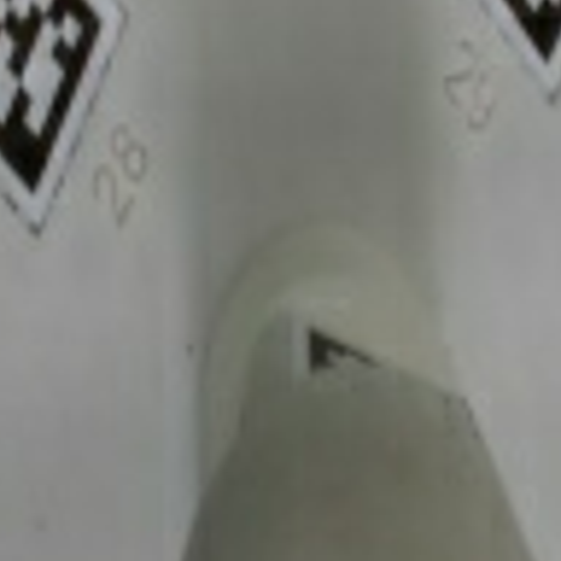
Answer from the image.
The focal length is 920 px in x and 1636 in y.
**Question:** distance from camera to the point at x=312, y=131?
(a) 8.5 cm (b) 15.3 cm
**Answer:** b

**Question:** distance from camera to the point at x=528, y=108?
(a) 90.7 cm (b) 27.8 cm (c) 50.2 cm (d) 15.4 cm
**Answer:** d

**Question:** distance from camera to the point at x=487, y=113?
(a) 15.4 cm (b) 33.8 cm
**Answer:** a

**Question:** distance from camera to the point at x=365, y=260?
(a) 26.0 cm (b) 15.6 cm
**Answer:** b

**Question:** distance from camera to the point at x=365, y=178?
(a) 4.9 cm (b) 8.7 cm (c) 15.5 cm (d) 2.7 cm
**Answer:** c

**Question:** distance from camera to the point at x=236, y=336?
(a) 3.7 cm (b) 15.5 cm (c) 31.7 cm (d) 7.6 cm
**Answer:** b

